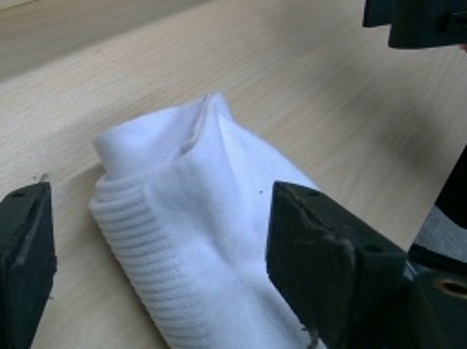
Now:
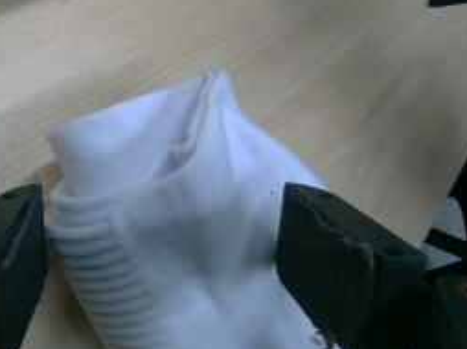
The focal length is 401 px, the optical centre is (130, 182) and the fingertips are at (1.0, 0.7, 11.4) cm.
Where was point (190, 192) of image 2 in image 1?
[196, 168]
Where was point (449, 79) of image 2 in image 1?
[429, 103]
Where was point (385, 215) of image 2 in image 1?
[374, 217]
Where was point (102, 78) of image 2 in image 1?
[128, 105]
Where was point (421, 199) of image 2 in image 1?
[410, 203]
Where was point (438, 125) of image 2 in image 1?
[421, 141]
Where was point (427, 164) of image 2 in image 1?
[413, 172]
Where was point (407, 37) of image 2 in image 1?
[385, 69]
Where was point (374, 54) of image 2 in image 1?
[355, 83]
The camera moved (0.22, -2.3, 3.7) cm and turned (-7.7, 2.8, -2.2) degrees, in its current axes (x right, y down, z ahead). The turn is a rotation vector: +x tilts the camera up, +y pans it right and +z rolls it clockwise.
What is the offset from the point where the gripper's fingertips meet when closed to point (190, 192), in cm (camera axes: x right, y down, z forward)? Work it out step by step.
In image 1: (196, 168)
Lens distortion: small
Corrected for the turn = (196, 168) rotated by (7.7, -2.8, 2.2) degrees = (178, 116)
Parallax in y = 116 - 192 = -76 px
Pixels from centre = 116 - 182 = -66 px
Depth = (focal length * move down - pixels from centre * move ahead) / parallax = (401 * (-2.3) - (-66) * 3.7) / (-76) = (-922.3 - (-244.2)) / (-76) = -678.1 / (-76) = 8.9 cm
Right of the camera = (x - centre x) * depth / focal length = (190 - 130) * 8.9 / 401 = 1.3 cm
Down from the camera = (y - centre y) * depth / focal length = (192 - 182) * 8.9 / 401 = 0.2 cm
Offset = (right, down, depth) - fingertips = (1.3, 0.2, 8.9) - (1.0, 0.7, 11.4) = (0.3, -0.5, -2.5) cm
Would the fingertips close on that exact spot? maybe
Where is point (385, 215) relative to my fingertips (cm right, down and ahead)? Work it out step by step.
In image 1: (374, 217)
Lens distortion: small
Corrected for the turn = (374, 217) rotated by (7.7, -2.8, 2.2) degrees = (347, 171)
Parallax in y = 171 - 215 = -44 px
Pixels from centre = 171 - 182 = -11 px
Depth = (focal length * move down - pixels from centre * move ahead) / parallax = (401 * (-2.3) - (-11) * 3.7) / (-44) = (-922.3 - (-40.7)) / (-44) = -881.6 / (-44) = 20.0 cm
Right of the camera = (x - centre x) * depth / focal length = (385 - 130) * 20.0 / 401 = 12.7 cm
Down from the camera = (y - centre y) * depth / focal length = (215 - 182) * 20.0 / 401 = 1.6 cm
Offset = (right, down, depth) - fingertips = (12.7, 1.6, 20.0) - (1.0, 0.7, 11.4) = (11.7, 0.9, 8.6) cm
Would the fingertips close on that exact spot? no
